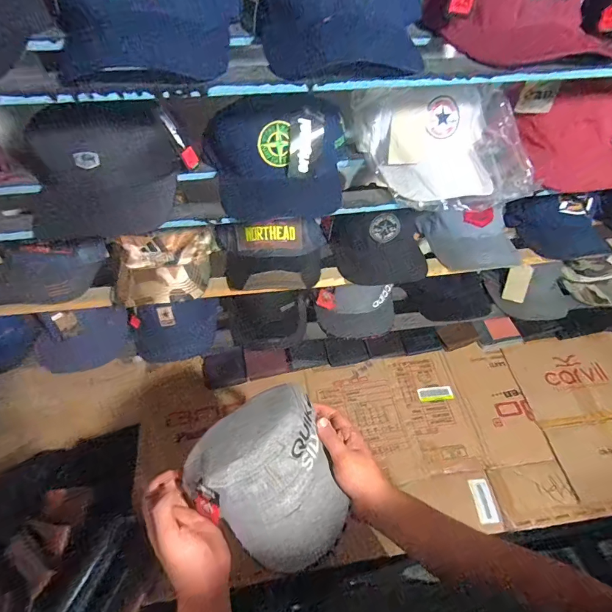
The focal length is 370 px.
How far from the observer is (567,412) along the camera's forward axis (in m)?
0.942

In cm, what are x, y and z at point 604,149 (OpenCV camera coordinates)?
(44.2, -23.2, 54.3)

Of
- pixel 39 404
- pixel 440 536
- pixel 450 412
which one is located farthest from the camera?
pixel 39 404

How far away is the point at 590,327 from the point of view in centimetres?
104.2

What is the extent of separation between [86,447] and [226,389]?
35.1 cm

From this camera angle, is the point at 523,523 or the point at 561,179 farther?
the point at 523,523

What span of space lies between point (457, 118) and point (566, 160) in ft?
0.559

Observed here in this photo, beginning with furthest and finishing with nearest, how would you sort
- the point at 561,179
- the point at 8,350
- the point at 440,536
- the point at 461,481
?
the point at 461,481, the point at 8,350, the point at 561,179, the point at 440,536

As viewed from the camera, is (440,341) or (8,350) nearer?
(8,350)

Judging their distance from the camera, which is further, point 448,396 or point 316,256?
point 448,396

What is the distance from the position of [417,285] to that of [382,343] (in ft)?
0.730

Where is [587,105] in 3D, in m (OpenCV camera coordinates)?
(0.387, -0.276, 0.505)

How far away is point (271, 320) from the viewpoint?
2.706ft

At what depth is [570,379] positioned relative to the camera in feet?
3.252

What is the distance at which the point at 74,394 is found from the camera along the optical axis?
1.147 m

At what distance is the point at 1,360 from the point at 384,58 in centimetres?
89.3

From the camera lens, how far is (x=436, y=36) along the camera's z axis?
17.11 inches

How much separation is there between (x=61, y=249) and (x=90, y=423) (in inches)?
29.38

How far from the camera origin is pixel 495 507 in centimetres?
81.7

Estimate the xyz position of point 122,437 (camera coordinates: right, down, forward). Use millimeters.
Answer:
(-444, 319, 888)

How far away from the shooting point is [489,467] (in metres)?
0.865

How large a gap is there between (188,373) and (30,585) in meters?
0.488

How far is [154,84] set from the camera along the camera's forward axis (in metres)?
0.330
